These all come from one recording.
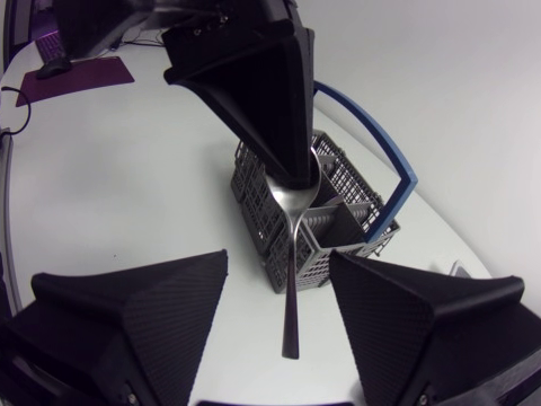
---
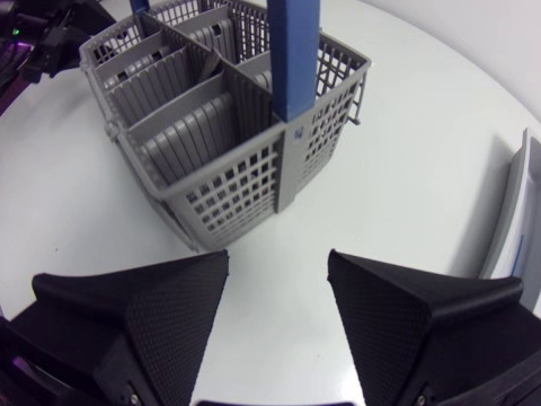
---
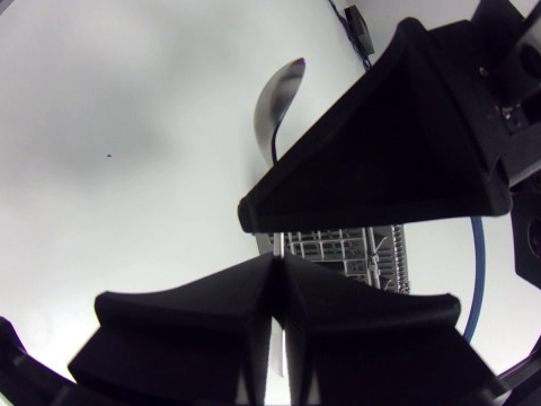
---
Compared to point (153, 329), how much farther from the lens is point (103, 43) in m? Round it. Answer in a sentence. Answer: The depth of point (103, 43) minus the depth of point (153, 329) comes out to 0.10 m.
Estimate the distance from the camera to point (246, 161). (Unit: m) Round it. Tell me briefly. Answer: The camera sees point (246, 161) at a depth of 0.26 m.
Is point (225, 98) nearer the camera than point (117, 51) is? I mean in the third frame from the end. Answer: yes
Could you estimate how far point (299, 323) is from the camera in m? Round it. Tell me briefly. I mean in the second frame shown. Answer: The distance from the camera to point (299, 323) is 0.18 m.
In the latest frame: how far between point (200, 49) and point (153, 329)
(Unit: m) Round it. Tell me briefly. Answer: distance from point (200, 49) to point (153, 329) is roughly 0.26 m
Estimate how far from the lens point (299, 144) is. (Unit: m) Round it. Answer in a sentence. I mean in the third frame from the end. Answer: Relative to the camera, point (299, 144) sits at a depth of 0.13 m.
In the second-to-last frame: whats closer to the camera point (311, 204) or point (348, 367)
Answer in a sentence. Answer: Of point (311, 204) and point (348, 367), the camera is closer to point (348, 367).
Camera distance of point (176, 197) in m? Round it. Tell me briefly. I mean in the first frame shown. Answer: The camera depth at point (176, 197) is 0.37 m.
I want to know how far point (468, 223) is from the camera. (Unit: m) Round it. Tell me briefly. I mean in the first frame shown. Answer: Point (468, 223) is at a depth of 0.59 m.
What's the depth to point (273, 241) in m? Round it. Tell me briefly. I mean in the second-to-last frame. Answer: Point (273, 241) lies at roughly 0.21 m from the camera.
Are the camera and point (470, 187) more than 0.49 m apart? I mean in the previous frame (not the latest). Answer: no
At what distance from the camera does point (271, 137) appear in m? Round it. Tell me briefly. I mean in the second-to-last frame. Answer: The camera sees point (271, 137) at a depth of 0.13 m.
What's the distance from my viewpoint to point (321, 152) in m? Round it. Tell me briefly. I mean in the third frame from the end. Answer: The z-distance from the camera to point (321, 152) is 0.44 m.
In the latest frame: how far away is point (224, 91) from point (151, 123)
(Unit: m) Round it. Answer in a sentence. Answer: The vector from point (151, 123) to point (224, 91) has a length of 0.10 m.
